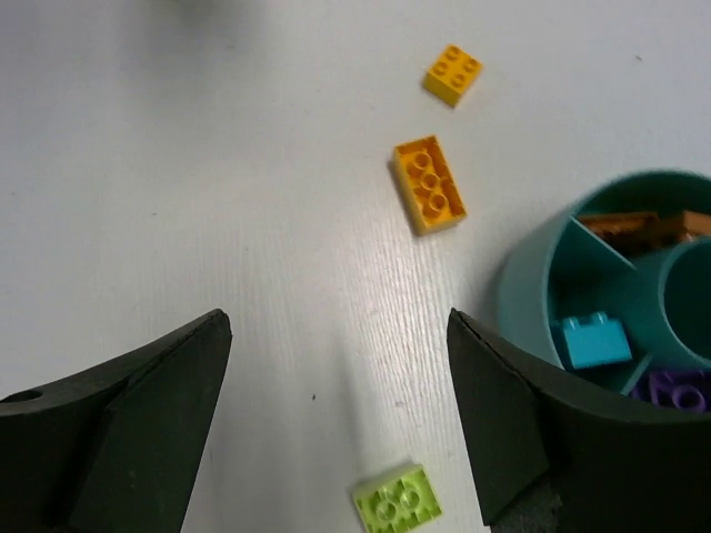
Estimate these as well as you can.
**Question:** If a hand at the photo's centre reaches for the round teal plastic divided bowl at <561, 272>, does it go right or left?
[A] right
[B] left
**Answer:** A

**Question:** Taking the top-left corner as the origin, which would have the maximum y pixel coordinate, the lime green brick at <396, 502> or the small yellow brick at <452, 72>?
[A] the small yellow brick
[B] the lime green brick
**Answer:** B

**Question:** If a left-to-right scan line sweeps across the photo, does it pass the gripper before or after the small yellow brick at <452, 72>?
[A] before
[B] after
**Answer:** A

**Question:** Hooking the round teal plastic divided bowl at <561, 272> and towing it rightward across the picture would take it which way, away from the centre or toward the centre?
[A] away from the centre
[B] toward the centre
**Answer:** A

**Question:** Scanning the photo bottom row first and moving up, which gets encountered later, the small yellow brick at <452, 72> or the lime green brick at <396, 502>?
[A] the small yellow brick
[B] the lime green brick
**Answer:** A

